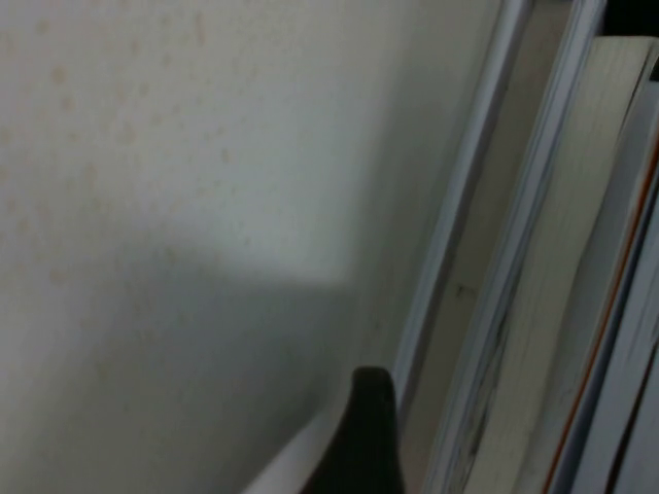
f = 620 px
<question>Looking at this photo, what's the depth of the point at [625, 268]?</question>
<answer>about 14.3 cm</answer>
